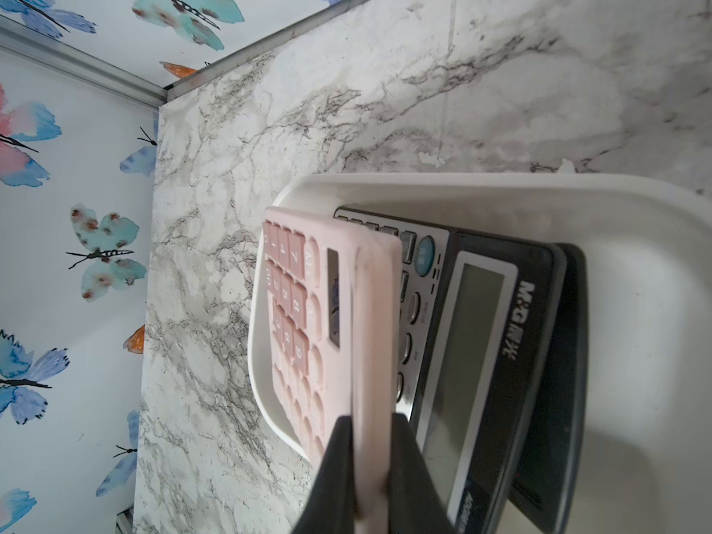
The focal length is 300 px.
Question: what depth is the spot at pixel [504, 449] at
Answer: 114 millimetres.

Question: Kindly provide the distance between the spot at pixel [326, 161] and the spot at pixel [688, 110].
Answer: 222 millimetres.

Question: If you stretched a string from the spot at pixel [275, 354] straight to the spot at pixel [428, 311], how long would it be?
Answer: 87 millimetres.

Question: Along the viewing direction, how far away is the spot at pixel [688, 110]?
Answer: 132 millimetres.

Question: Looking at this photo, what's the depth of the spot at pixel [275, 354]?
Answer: 168 millimetres.

